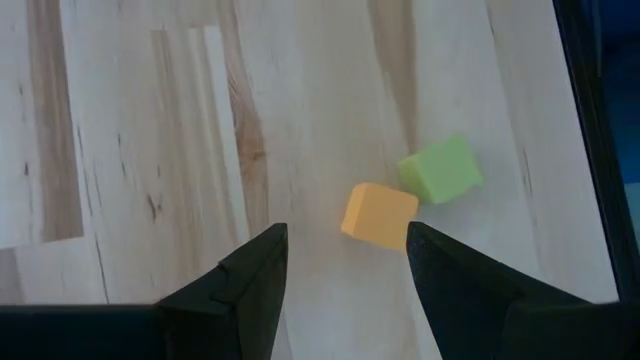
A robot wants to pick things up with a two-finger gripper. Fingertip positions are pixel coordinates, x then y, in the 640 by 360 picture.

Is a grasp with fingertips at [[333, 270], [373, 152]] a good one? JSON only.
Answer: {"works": true}

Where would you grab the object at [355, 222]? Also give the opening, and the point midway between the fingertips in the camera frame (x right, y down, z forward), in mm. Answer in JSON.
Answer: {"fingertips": [[349, 178], [393, 254]], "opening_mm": 51, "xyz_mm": [29, 20, 188]}

